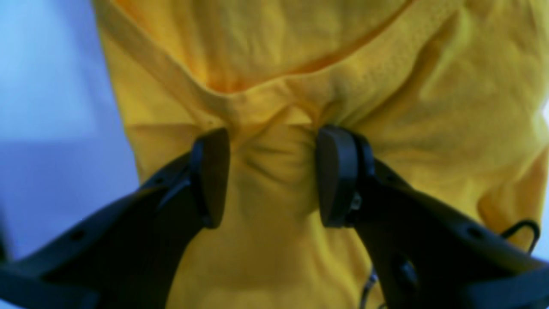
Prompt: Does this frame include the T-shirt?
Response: yes

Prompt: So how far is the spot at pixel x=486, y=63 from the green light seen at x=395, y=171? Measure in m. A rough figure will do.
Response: I can't spot any green light.

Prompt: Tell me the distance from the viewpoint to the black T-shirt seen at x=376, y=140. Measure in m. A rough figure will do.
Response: I can't answer that: there isn't a black T-shirt in the photo.

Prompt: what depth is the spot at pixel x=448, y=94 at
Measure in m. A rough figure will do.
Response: Close to 0.11 metres.

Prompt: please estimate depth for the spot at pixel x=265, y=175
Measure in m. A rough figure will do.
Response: Depth: 0.12 metres.

